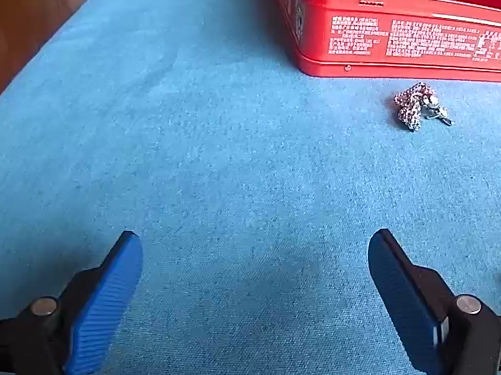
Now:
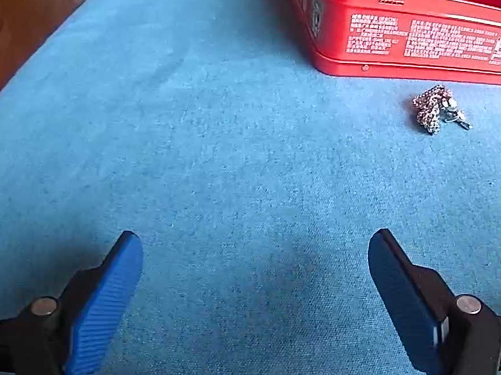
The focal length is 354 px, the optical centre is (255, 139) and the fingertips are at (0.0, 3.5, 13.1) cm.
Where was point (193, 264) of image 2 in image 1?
[179, 258]
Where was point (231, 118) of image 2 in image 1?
[217, 120]
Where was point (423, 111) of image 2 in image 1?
[404, 109]
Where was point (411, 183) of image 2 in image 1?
[391, 178]
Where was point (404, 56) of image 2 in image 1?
[386, 55]
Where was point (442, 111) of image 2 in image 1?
[423, 108]
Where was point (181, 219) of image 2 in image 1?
[168, 216]
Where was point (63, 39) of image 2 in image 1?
[58, 46]
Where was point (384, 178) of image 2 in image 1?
[364, 174]
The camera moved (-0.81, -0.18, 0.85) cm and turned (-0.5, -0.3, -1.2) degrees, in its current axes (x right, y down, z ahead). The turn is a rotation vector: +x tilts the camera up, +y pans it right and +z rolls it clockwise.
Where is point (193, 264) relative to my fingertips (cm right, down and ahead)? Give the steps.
Same point in image 1: (179, 258)
Lens distortion: too large to triangulate
Estimated depth ≈ 13.8 cm
Right of the camera ≈ -2.5 cm
Down from the camera ≈ 5.2 cm
Offset = (right, down, depth) − fingertips = (-2.5, 5.2, 13.8) − (0.0, 3.5, 13.1) = (-2.5, 1.7, 0.7) cm
Would closing now pinch that exact spot? no
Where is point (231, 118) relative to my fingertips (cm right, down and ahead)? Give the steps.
Same point in image 1: (217, 120)
Lens distortion: small
Without the rotation = (217, 120) rotated by (0.5, 0.3, 1.2) degrees = (219, 116)
Parallax in x = 219 − 231 = -12 px
Pixels from centre = 219 − 255 = -36 px
Depth = (focal length × move right − pixels from centre × move ahead) / parallax = (354 × (-0.81) − (-36) × 0.85) / (-12) = (-286.74 − (-30.6)) / (-12) = -256.14 / (-12) = 21.3 cm
Right of the camera = (x − centre x) × depth / focal length = (231 − 255) × 21.3 / 354 = -1.4 cm
Down from the camera = (y − centre y) × depth / focal length = (118 − 139) × 21.3 / 354 = -1.3 cm
Offset = (right, down, depth) − fingertips = (-1.4, -1.3, 21.3) − (0.0, 3.5, 13.1) = (-1.4, -4.8, 8.2) cm
Would closing now pinch that exact spot? no
